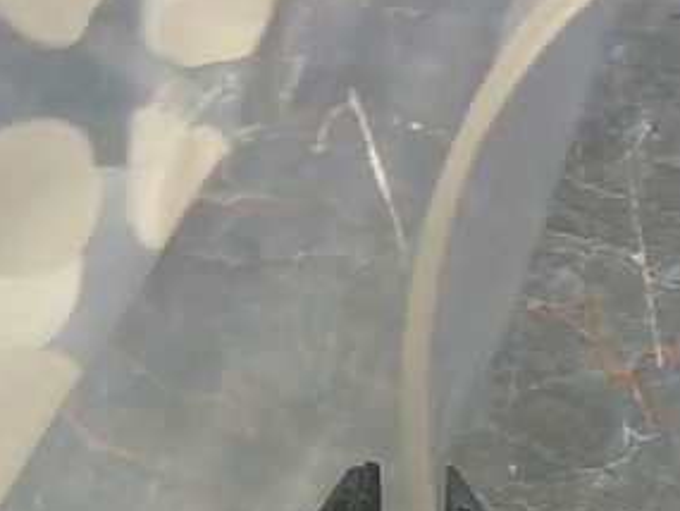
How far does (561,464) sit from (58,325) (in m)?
0.186

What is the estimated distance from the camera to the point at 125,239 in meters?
0.347

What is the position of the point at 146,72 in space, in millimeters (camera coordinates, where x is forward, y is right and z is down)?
(361, -71, -66)

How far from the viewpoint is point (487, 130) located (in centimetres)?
32.2

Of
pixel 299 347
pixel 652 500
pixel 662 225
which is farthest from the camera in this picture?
pixel 299 347

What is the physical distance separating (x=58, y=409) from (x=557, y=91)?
0.207 metres

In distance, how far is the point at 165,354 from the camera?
13.04 inches

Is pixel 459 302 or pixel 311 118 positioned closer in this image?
pixel 459 302

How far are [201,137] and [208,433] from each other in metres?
0.107

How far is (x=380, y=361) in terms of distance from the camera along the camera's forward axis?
31.1 centimetres

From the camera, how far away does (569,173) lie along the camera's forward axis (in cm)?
31.1

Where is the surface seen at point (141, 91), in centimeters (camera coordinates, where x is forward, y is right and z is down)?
(36.0, -7.2, -5.9)

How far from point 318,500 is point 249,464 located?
2.7 centimetres

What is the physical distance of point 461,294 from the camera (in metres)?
0.310

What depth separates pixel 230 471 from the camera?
315 mm

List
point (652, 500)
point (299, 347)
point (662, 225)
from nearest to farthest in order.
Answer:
1. point (652, 500)
2. point (662, 225)
3. point (299, 347)

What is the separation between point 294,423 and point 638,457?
11.3 cm

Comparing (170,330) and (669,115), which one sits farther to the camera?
(170,330)

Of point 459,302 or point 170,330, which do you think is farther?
point 170,330

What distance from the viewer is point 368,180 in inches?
12.92

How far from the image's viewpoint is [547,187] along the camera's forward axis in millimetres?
311

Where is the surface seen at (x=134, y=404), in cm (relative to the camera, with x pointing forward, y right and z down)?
(32.9, -7.2, 5.3)

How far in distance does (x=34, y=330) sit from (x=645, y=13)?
24.2 cm
